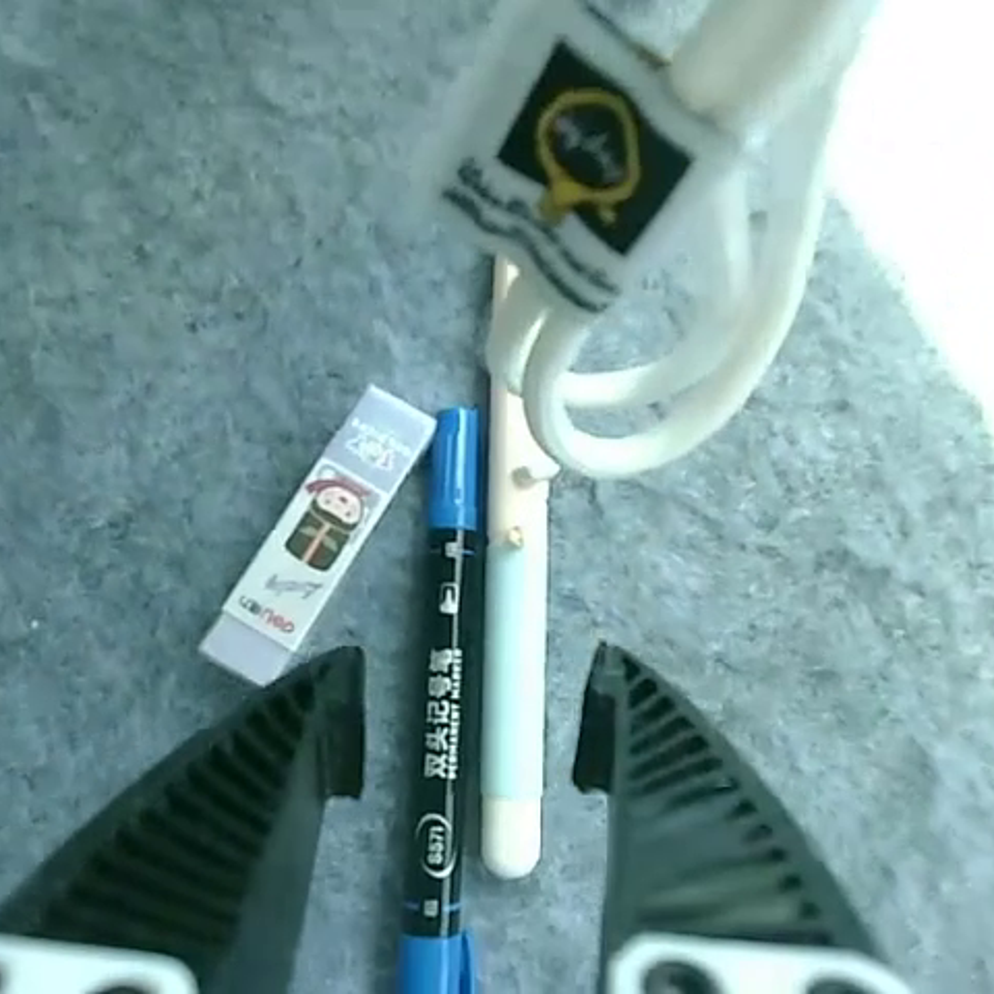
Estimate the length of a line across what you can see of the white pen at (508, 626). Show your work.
True size ≈ 1.2 cm
Edges: (485, 626), (545, 628)
Size in the image = √((545 - 485)² + (628 - 626)²) = 60 px
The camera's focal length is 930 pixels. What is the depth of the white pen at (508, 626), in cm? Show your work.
Distance = focal length · true size / size in the image = 930 · 1.2 / 60 = 18.6 cm
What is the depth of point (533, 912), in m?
0.180
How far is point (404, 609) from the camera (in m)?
0.189
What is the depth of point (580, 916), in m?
0.181
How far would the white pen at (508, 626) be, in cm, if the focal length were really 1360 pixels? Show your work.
Distance = focal length · true size / size in the image = 1360 · 1.2 / 60 = 27.2 cm
